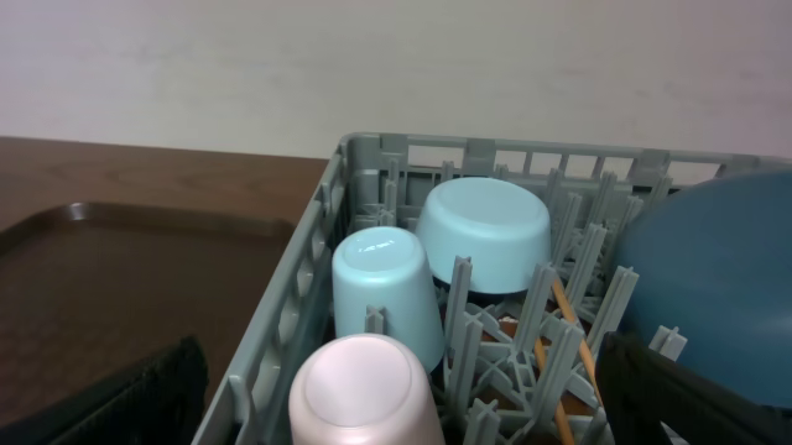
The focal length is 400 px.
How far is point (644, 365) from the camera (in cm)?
7.8
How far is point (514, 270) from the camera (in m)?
0.290
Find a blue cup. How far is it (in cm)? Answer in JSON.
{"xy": [380, 265], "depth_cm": 22.8}
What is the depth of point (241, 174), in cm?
56.2
